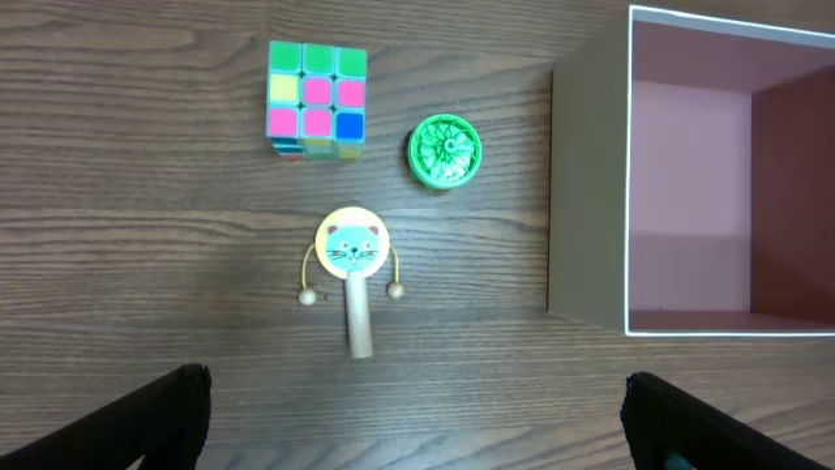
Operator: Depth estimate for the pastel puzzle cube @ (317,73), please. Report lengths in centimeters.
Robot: Approximately 24.7 centimeters.
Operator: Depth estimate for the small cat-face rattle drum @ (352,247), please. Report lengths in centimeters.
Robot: Approximately 29.3 centimeters.
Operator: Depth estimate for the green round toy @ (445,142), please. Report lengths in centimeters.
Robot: Approximately 29.4 centimeters.
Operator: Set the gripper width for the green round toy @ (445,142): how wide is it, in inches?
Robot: Approximately 2.0 inches.
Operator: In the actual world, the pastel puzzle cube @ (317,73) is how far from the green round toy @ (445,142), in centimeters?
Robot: Approximately 9.6 centimeters.
